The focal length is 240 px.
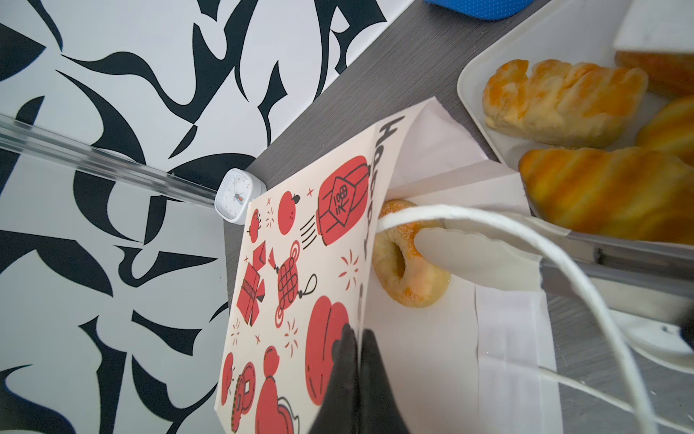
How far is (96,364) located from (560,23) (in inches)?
27.63

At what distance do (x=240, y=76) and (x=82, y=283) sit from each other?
39.2 cm

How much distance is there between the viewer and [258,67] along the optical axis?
1.416 ft

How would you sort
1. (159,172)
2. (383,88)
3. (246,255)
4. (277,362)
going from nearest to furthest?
(277,362) → (246,255) → (383,88) → (159,172)

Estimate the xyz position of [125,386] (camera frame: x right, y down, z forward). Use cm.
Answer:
(-33.4, 24.2, 35.0)

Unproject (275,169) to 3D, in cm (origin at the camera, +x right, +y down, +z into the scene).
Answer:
(-15.9, -7.1, 48.1)

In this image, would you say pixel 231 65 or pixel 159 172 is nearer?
pixel 231 65

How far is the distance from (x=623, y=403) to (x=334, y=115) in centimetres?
44.1

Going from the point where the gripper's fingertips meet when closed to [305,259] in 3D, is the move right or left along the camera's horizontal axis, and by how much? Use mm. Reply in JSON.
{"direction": "left", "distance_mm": 29}

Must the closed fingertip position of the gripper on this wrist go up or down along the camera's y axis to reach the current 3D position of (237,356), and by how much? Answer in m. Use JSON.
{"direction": "down", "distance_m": 0.060}

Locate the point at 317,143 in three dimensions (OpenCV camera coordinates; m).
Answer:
(-0.069, -0.107, 0.432)

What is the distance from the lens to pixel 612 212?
0.15 meters

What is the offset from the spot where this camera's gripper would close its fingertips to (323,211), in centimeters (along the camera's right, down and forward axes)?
(-1.8, -4.9, 4.8)

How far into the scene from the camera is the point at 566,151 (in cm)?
18.8

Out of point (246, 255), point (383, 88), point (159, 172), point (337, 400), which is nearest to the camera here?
point (337, 400)

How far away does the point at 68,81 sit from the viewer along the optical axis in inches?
14.26

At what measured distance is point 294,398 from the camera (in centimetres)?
11.7

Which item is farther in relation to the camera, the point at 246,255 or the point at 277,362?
the point at 246,255

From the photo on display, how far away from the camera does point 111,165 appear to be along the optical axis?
0.46 meters

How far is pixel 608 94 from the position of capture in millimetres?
183

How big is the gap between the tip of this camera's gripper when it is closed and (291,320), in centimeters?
5.9

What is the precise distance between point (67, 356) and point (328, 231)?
45.1 cm

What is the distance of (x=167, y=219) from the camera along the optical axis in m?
0.51

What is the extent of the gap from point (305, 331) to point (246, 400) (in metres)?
0.09

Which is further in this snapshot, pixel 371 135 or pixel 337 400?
pixel 371 135

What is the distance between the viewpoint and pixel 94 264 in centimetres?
38.8

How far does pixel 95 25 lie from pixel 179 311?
1.405 ft
